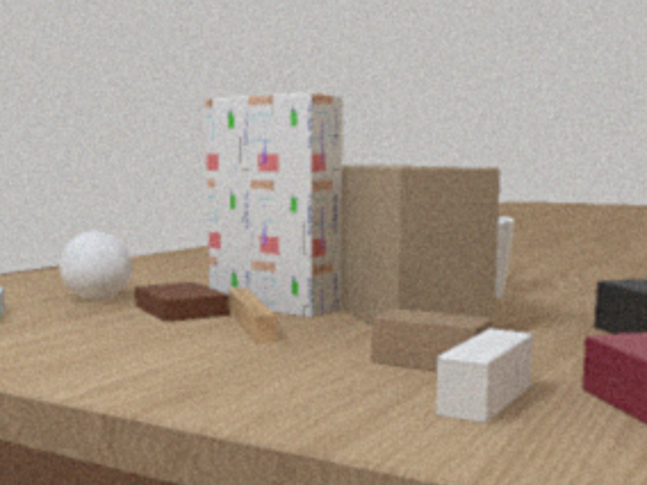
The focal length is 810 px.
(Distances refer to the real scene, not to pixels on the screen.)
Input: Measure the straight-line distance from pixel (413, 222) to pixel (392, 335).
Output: 8.6cm
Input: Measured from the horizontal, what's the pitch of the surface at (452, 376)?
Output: 90 degrees
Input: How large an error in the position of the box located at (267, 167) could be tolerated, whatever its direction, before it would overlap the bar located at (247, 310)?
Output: 0.6cm
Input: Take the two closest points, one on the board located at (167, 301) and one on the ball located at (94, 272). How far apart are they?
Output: 2.0cm
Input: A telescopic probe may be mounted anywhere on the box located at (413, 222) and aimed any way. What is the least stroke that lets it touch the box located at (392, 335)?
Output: 2.5cm
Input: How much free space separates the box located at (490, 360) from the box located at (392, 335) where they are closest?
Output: 1.0cm
